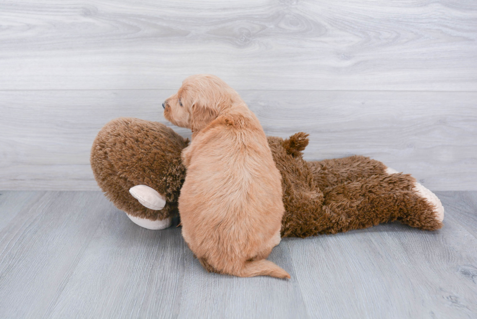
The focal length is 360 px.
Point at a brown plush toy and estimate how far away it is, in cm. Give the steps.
Pixel: (304, 183)
Edges: (90, 159), (443, 210)
Size in pixels = √((443 - 90)² + (210 - 159)²) = 357 px
True size ≈ 61.2 cm
Depth = focal length × true size / size in pixels = 360 × 61.2 / 357 = 61.7 cm
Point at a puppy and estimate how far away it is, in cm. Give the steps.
Pixel: (227, 181)
Edges: (202, 74), (248, 276)
Size in pixels = √((248 - 202)² + (276 - 74)²) = 207 px
True size ≈ 29.7 cm
Depth = focal length × true size / size in pixels = 360 × 29.7 / 207 = 51.7 cm
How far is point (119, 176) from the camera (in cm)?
57.5
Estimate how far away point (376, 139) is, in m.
0.734
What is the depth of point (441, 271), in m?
0.550
